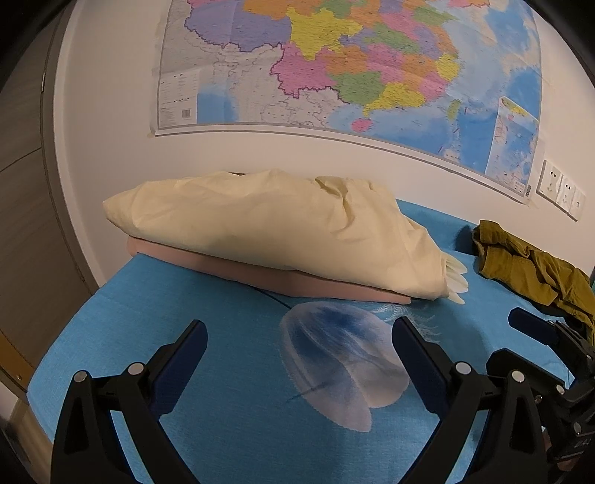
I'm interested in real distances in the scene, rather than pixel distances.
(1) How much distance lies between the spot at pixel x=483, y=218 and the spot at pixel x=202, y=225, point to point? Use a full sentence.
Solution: The distance from the spot at pixel x=483, y=218 to the spot at pixel x=202, y=225 is 532 mm.
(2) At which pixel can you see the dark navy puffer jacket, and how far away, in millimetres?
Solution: I can't find the dark navy puffer jacket in this picture.
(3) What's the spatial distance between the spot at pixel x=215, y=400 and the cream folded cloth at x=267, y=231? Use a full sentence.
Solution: Measured point to point, the spot at pixel x=215, y=400 and the cream folded cloth at x=267, y=231 are 169 mm apart.
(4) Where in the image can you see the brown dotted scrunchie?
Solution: I can't see the brown dotted scrunchie here.
